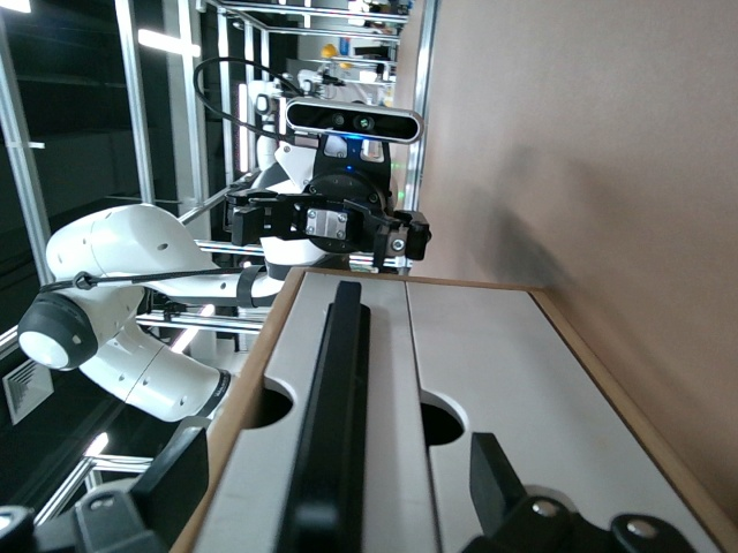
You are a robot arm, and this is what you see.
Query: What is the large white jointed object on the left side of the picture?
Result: A robot arm
Query: Pick the nearer of the point seen at 329,404 and the surface at 443,353.
Result: the point seen at 329,404
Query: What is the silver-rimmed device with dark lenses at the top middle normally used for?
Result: It is a camera used to capture images of what is in front of it.
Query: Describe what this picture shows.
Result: A white robot arm with a black gripper and a camera reaches toward a wood-edged piece of furniture with pale panels, with metal framing and lights behind it.
